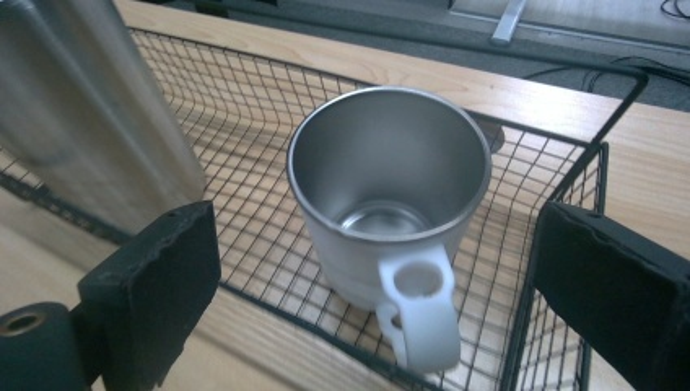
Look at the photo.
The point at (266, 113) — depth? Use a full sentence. In this image, the depth of the point at (266, 113) is roughly 12.8 inches.
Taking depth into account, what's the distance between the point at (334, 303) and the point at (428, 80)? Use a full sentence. The point at (428, 80) lies at a distance from the point at (334, 303) of about 9.0 inches.
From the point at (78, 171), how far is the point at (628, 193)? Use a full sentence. The distance of the point at (78, 171) from the point at (628, 193) is about 13.8 inches.
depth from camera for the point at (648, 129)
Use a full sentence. The z-distance from the camera to the point at (648, 129) is 11.1 inches.
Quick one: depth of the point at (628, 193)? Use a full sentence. The camera is separated from the point at (628, 193) by 9.8 inches.
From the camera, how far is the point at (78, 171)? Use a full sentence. The image puts the point at (78, 171) at a depth of 7.6 inches.
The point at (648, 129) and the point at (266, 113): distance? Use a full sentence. A straight line from the point at (648, 129) to the point at (266, 113) would be 12.6 inches long.
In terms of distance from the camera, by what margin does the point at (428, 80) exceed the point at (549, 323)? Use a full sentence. Seen from the camera, the point at (428, 80) lies further off than the point at (549, 323) by about 5.2 inches.
